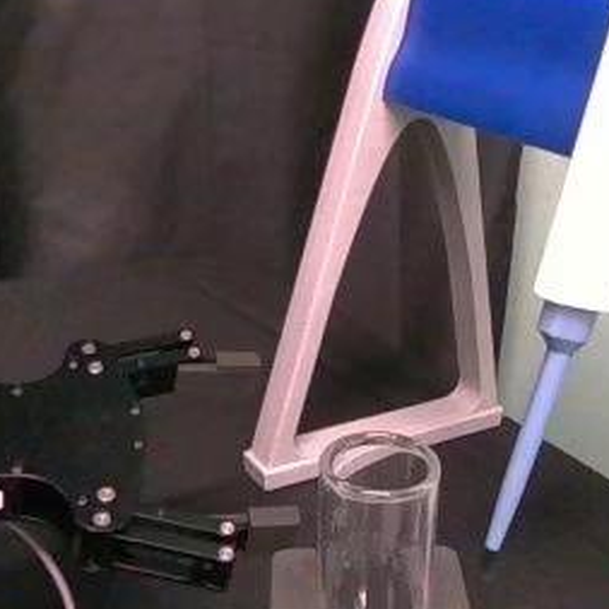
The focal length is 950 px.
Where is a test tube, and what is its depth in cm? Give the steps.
Position in the image: (376, 475)
Opposite edges: (323, 602), (427, 602)
Apparent size = 427 - 323 = 104 px
Real size ~ 1.6 cm
Distance = focal length * real size / apparent size = 950 * 1.6 / 104 = 14.6 cm
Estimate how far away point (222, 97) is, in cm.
78.6
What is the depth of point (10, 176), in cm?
73.5
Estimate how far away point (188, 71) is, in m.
0.77
